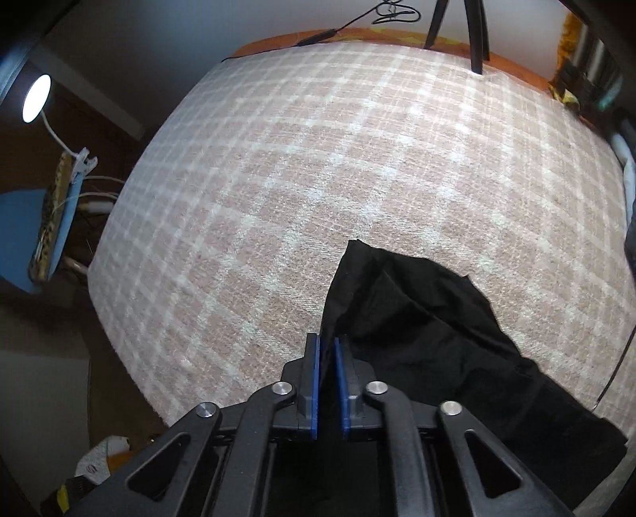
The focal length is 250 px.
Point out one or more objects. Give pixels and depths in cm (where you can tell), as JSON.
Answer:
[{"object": "blanket", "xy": [318, 179], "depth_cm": 19.3}, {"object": "cable", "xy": [350, 23]}, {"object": "blue board", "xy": [65, 228]}, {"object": "pants", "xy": [429, 334], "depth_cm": 14.9}, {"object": "lamp", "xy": [36, 98]}]

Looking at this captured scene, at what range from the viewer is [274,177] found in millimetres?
207

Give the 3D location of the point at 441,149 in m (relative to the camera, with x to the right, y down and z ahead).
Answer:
(0.096, -0.102, 0.168)

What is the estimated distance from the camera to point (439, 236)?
0.157 metres

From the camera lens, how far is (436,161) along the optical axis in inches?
6.61

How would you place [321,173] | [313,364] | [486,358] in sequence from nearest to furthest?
[313,364]
[486,358]
[321,173]

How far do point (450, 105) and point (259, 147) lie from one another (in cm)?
19.4

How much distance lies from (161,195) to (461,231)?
1.097 ft

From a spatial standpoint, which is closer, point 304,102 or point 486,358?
point 486,358

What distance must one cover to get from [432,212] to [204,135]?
0.943ft

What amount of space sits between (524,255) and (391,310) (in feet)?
0.360

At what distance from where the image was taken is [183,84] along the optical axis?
521mm

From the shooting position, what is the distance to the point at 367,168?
182mm

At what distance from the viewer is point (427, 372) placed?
142 mm

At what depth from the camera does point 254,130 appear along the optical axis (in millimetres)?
230

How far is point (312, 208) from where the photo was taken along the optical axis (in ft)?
0.620

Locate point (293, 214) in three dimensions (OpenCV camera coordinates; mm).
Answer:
(-23, -48, 192)

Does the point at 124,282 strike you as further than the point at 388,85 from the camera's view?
Yes
